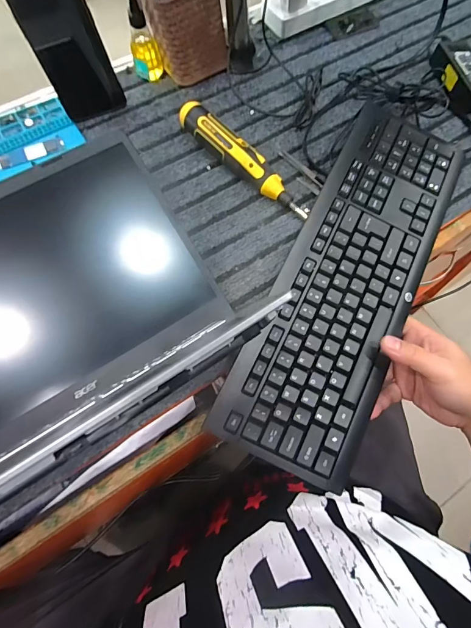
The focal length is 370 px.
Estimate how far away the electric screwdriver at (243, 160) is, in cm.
45.4
